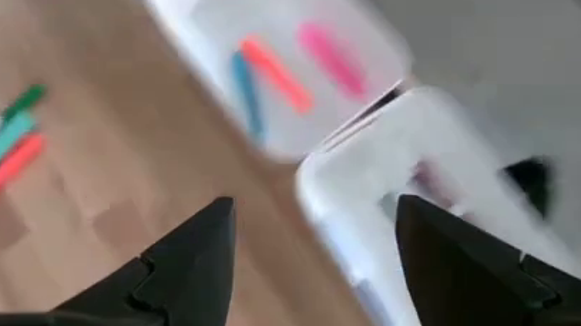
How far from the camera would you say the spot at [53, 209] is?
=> Estimated at 15.0 inches.
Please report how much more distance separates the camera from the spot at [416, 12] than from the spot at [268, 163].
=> Roughly 41.8 inches.
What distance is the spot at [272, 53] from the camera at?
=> That's 17.2 inches.
